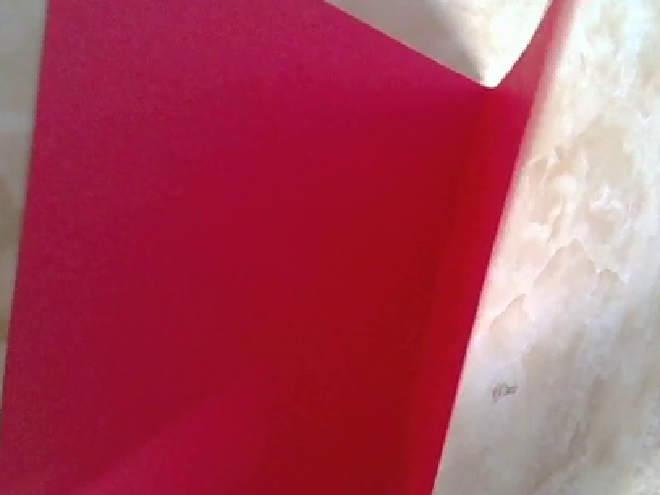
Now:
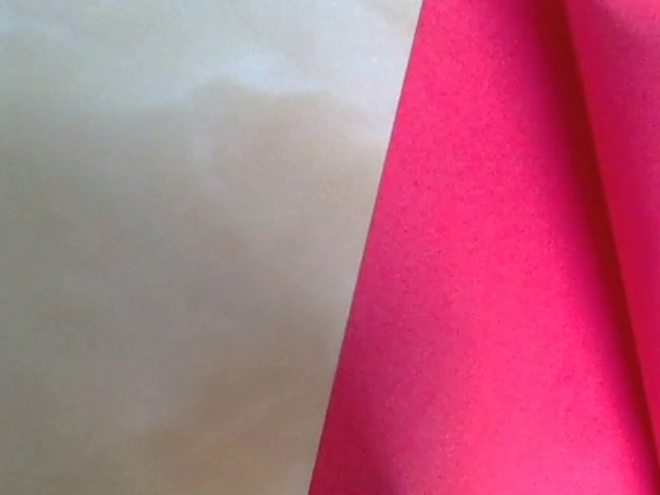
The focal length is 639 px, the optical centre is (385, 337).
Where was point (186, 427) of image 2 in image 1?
out of view
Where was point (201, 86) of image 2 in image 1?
out of view
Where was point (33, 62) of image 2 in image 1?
out of view
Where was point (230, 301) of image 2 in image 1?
out of view
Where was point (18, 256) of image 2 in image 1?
out of view
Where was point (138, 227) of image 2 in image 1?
out of view
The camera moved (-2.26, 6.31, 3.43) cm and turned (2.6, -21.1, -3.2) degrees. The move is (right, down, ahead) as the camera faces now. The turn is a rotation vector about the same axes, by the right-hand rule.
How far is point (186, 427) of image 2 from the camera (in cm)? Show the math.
Match in image 1: out of view, so can't triangulate
Estimated depth ≈ 7.6 cm
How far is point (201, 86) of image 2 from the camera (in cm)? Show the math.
Match in image 1: out of view, so can't triangulate
Estimated depth ≈ 6.6 cm
